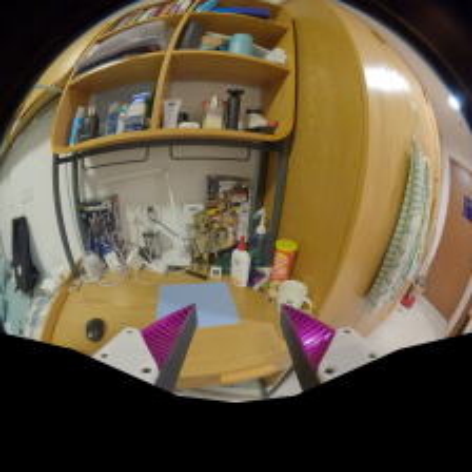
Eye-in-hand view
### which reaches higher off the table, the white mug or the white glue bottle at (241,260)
The white glue bottle

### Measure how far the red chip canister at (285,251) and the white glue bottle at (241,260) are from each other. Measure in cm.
16 cm

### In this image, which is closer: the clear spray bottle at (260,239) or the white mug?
The white mug

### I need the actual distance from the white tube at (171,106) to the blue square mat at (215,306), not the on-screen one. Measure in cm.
67 cm

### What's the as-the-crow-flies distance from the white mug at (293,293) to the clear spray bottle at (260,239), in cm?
28 cm

